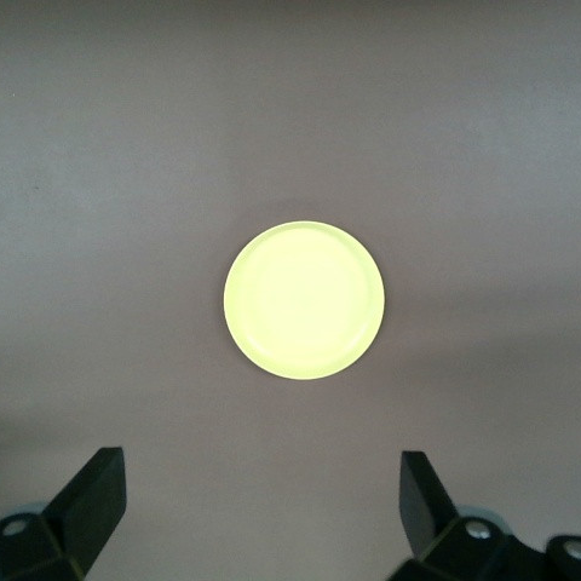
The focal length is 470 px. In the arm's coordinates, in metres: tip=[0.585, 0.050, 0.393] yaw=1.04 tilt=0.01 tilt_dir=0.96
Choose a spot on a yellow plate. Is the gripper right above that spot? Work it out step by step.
Yellow plate: pixel (304, 298)
Going straight down, the gripper lands at: (281, 304)
Offset right in the image ≈ 0.026 m
Offset up in the image ≈ 0.007 m
Image right, in the arm's axes = (cos(yaw), sin(yaw)) = (cos(1.04), sin(1.04)) = (0.506, 0.862)
Image up, in the arm's axes = (-sin(yaw), cos(yaw)) = (-0.862, 0.506)
Move = offset right * image right + offset up * image up = 0.026 * (0.506, 0.862) + 0.007 * (-0.862, 0.506) = (0.007, 0.026) m
New position = tip + move = (0.585, 0.050) + (0.007, 0.026) = (0.592, 0.076) m
Distance to move = sqrt(0.007^2 + 0.026^2) = 0.027 m
Lined up (within 0.02 m)? 0.027 >= 0.02, so no
